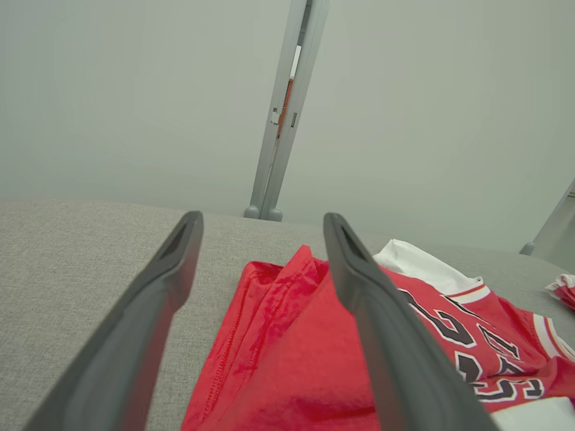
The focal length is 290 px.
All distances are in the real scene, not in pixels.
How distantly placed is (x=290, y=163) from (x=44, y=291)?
60.3 cm

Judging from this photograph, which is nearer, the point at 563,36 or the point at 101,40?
the point at 101,40

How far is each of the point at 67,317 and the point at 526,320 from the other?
1.586 feet

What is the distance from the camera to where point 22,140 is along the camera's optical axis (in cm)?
57.7

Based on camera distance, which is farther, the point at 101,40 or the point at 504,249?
the point at 504,249

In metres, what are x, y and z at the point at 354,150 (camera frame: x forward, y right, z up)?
(0.779, 0.173, 0.169)

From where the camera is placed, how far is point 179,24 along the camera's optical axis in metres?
0.552

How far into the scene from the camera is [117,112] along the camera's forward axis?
60.0cm

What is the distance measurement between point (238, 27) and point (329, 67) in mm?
218

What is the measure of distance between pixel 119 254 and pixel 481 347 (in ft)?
1.145

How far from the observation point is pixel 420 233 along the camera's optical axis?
3.183 feet

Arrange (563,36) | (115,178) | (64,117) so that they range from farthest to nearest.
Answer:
(563,36) → (115,178) → (64,117)

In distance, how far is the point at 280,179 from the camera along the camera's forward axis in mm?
774

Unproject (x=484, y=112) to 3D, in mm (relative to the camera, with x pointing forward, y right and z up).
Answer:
(813, 520, 273)

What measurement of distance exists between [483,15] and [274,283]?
0.812m

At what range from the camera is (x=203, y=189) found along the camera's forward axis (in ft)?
2.417

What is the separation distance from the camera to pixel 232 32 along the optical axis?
1.910 ft

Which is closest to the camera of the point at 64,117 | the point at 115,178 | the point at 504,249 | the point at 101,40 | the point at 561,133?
the point at 101,40

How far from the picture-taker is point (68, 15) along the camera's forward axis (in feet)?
1.626

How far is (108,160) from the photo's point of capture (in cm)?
64.4

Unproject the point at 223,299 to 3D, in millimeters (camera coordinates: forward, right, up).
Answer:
(284, -62, -83)

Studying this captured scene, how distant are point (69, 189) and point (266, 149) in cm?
49.8

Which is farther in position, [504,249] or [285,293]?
[504,249]
